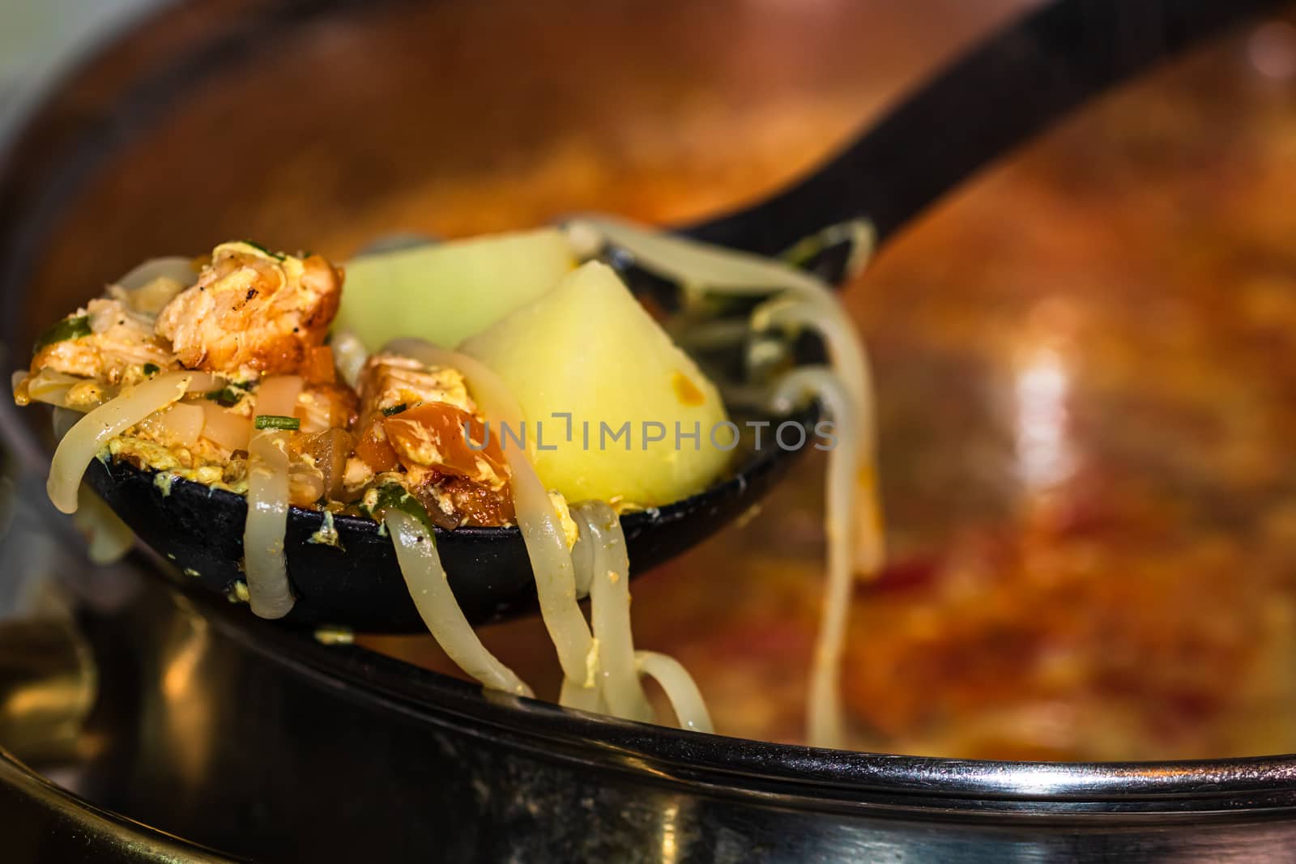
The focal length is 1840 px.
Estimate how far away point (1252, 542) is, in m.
0.35
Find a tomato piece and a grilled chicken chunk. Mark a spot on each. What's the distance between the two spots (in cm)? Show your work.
Tomato piece: at (445, 442), depth ~ 22.3 cm
Grilled chicken chunk: at (253, 312), depth ~ 22.7 cm
Offset in the image plane ~ 2.9 cm
Depth offset = 22.7 - 22.3 = 0.4 cm
Straight-line distance = sqrt(offset in the image plane**2 + depth offset**2) = sqrt(2.9**2 + 0.4**2) = 2.9 cm
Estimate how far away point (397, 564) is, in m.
0.22
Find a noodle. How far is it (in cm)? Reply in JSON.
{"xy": [797, 382], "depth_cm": 28.2}
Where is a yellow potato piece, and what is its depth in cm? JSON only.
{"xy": [608, 394], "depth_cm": 24.3}
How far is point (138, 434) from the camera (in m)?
0.22
